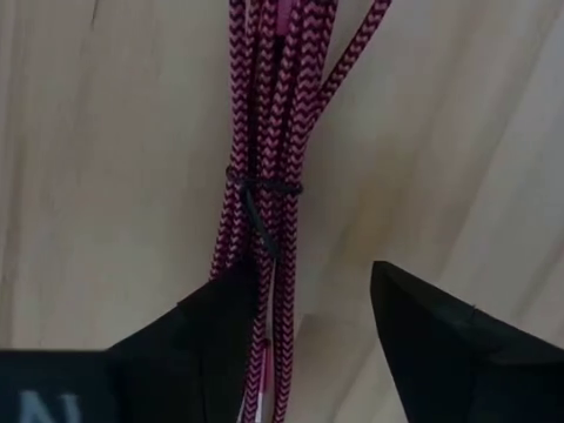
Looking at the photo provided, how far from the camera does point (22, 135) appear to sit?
3.93 inches

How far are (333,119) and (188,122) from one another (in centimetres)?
3.8

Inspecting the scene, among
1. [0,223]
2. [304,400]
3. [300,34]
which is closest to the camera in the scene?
[300,34]

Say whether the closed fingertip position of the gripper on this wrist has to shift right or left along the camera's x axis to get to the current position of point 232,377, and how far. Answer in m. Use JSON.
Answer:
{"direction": "left", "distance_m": 0.021}

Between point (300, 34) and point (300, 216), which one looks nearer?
point (300, 34)

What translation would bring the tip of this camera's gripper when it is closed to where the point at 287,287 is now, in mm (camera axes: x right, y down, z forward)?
(-9, 0, -6)

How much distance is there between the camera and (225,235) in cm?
10.1

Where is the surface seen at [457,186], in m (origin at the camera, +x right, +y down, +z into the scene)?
(0.050, -0.007, 0.107)

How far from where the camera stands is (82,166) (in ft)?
0.336

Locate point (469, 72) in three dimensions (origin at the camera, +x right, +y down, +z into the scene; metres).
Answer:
(0.048, -0.036, 0.098)

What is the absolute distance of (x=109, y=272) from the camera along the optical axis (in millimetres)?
112

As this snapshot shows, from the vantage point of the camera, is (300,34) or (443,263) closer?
(300,34)

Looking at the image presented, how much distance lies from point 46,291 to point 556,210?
0.503ft

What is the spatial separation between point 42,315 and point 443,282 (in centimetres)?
12.4

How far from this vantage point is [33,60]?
9.4 centimetres

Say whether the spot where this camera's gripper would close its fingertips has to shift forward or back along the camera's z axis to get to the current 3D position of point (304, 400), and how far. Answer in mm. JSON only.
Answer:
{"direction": "forward", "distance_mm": 20}

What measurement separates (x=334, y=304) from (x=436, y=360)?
0.048m

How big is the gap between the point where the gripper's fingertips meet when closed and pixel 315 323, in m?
0.018

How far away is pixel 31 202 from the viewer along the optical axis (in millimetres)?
105

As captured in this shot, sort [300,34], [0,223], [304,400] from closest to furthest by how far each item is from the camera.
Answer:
[300,34]
[0,223]
[304,400]

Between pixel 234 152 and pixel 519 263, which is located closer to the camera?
pixel 234 152

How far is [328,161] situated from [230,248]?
1.38 inches

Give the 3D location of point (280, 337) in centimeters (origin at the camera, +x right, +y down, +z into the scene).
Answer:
(0.0, 3.6, 10.9)

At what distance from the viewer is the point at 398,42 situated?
0.095 m

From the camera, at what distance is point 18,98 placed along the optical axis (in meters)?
0.097

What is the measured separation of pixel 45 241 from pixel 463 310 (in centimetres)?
11.0

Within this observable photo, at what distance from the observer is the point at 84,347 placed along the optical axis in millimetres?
120
